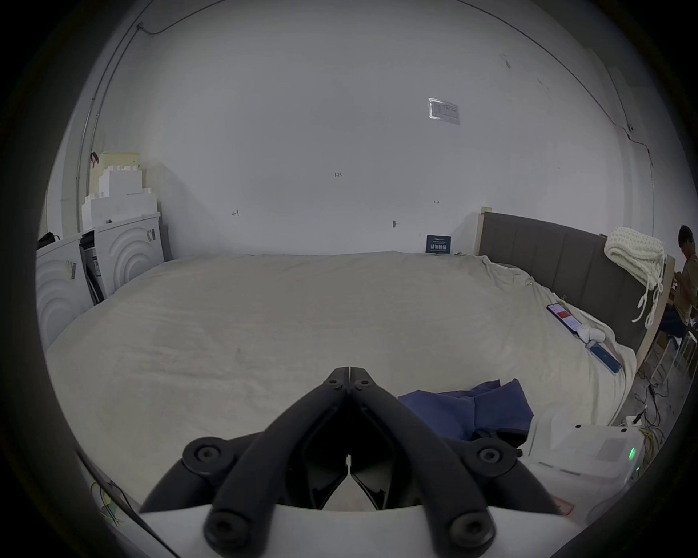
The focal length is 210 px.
In camera coordinates, pixel (397, 314) has a depth of 53.4 cm.
Relative to the camera, pixel (428, 316) sits at a depth of 51.8 cm.
Measured from the camera, pixel (432, 371) is 34.3 cm away.
Looking at pixel (517, 254) and pixel (405, 391), what sits nearer the lens is pixel (405, 391).
In camera coordinates, pixel (349, 257) has a depth of 109.9 cm.
